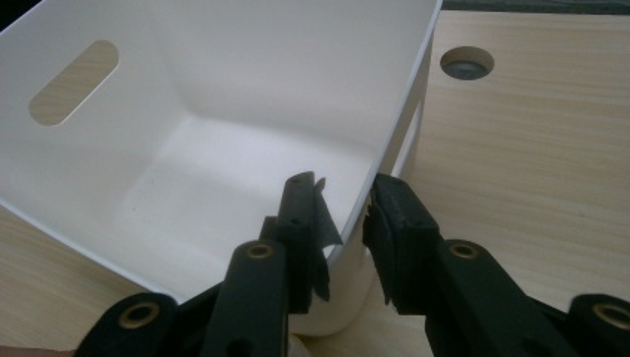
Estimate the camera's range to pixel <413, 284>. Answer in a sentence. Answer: Pixel <413, 284> sits about 76 mm away.
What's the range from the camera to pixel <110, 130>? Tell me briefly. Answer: Somewhere near 264 mm.
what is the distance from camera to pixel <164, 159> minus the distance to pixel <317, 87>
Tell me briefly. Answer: Roughly 45 mm farther from the camera.
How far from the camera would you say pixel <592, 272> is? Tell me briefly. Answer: About 200 mm.
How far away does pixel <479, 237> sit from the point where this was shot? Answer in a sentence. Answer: I'd say 224 mm.
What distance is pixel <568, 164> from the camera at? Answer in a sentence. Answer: Pixel <568, 164> sits about 237 mm away.
